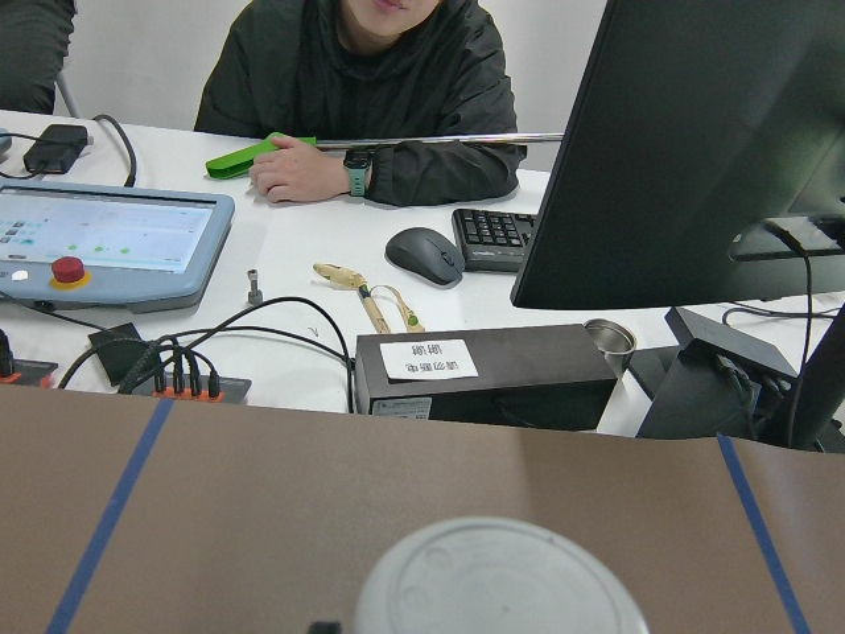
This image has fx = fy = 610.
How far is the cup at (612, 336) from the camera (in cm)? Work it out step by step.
Physical span: about 5.5 cm
Edge pixels: (600, 318), (629, 363)
Apparent span = sqrt((629 - 600)^2 + (363 - 318)^2) = 54 px
Depth = focal length * physical span / apparent span = 610 * 5.5 / 54 = 62.1 cm
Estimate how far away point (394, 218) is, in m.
0.864
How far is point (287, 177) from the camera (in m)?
0.826
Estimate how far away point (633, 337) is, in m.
0.627
